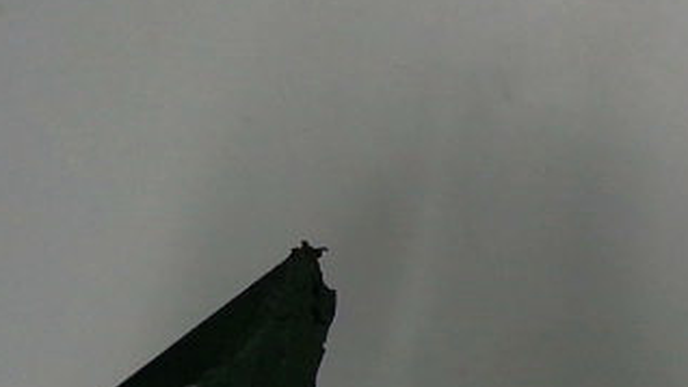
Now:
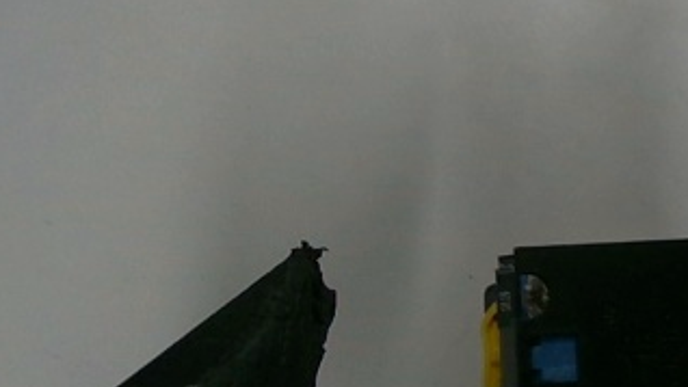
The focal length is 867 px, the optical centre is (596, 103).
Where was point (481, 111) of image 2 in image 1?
out of view
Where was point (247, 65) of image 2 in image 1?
out of view
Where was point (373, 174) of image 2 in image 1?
[630, 20]
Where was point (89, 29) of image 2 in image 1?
out of view
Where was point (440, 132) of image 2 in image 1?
out of view
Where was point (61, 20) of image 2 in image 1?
out of view
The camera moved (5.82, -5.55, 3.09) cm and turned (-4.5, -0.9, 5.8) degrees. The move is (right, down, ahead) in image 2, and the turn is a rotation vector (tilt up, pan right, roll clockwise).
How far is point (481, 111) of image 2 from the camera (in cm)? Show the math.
In image 1: out of view, so can't triangulate
Depth by eye ≈ 19.7 cm
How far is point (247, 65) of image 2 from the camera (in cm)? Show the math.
In image 1: out of view, so can't triangulate
Depth by eye ≈ 19.6 cm
